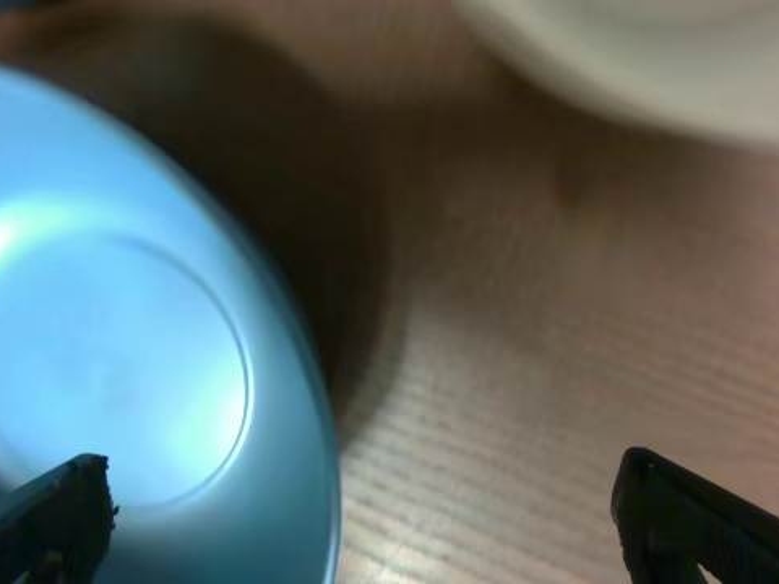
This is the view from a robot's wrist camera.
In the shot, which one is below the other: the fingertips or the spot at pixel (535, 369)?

the fingertips

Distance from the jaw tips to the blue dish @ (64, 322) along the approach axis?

7.7 centimeters

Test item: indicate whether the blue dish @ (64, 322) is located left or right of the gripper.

left

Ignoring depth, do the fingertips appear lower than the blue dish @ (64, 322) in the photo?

yes

